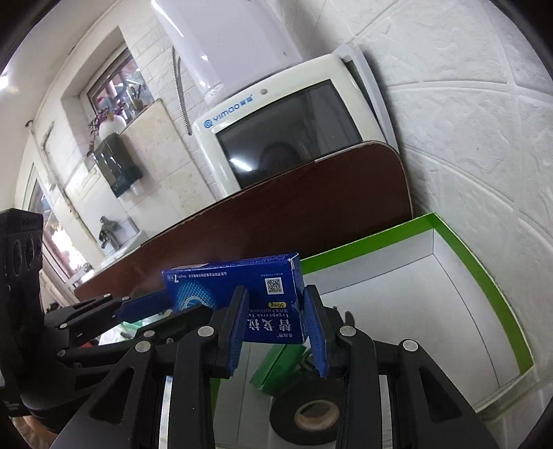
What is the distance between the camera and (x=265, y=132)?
0.229 m

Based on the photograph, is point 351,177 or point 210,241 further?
point 210,241

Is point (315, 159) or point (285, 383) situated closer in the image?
point (285, 383)

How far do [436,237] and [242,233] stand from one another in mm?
232

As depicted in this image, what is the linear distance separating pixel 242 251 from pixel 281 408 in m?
0.178

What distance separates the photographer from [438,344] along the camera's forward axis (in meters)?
0.141

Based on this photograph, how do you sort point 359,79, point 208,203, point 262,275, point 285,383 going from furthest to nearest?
1. point 208,203
2. point 359,79
3. point 285,383
4. point 262,275

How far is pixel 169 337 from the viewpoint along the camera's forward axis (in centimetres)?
9.6

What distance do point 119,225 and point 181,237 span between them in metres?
0.883

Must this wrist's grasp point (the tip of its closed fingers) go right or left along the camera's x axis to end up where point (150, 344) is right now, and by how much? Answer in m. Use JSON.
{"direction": "left", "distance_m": 0.048}

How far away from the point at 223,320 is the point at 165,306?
0.297 ft

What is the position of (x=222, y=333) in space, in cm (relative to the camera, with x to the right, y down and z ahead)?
(-2.1, 3.8, 7.5)

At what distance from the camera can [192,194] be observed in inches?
30.88

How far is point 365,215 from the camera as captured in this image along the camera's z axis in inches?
8.47

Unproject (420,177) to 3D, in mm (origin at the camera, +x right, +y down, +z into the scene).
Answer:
(168, -68, 198)

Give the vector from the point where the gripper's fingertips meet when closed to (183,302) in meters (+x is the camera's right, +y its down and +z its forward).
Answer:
(-0.067, 0.011, 0.009)

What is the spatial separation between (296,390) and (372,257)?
16.7 cm

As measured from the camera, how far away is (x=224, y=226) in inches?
9.37

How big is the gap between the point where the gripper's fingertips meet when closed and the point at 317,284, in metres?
0.141

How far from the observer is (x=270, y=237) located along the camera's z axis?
0.240m

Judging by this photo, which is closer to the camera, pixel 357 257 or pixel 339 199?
pixel 339 199

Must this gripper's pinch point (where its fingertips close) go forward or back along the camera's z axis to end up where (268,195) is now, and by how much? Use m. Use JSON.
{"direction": "forward", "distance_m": 0.086}

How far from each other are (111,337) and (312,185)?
0.629 metres

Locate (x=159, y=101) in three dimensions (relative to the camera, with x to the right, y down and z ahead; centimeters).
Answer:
(-42.0, -49.1, 57.9)

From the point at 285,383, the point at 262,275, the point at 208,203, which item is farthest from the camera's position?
the point at 208,203

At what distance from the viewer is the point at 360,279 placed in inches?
9.88

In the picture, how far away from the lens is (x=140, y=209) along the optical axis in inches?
32.28
